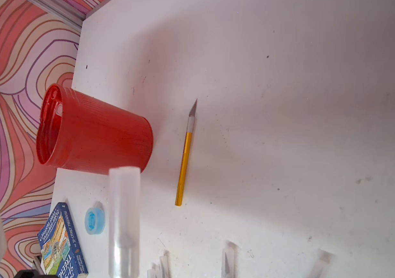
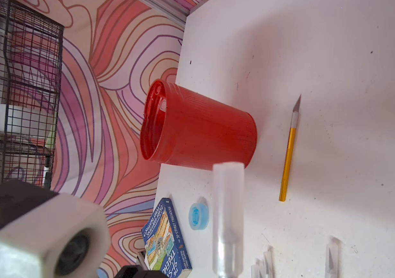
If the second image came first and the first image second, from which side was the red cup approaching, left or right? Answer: right
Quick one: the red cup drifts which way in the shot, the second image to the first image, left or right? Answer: left
